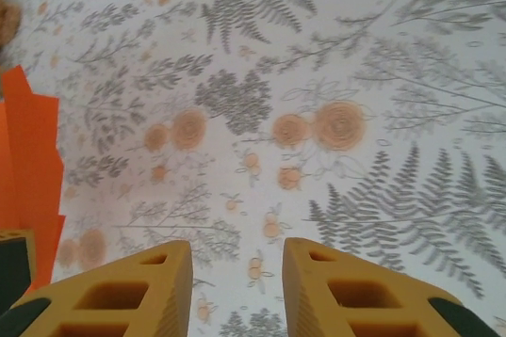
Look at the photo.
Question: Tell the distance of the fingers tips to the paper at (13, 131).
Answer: Around 252 mm.

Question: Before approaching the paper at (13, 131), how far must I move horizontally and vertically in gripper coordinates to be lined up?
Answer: 168 mm left and 57 mm down.

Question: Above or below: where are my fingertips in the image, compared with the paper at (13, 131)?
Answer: Below.

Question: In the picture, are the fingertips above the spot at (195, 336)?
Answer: Yes.

